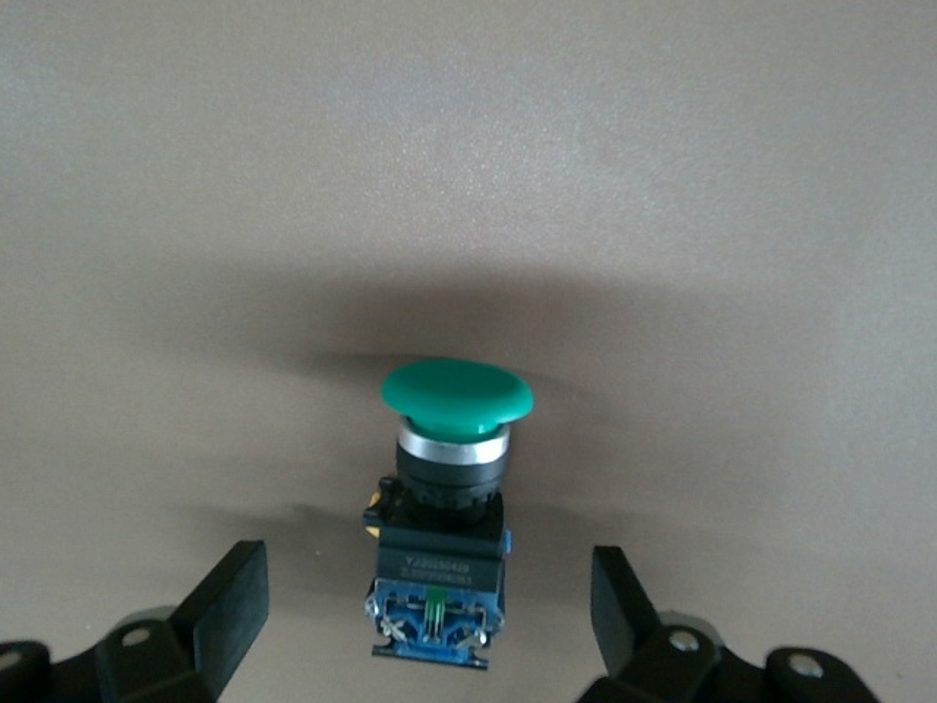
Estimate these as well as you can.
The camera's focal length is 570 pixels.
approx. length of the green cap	38 millimeters.
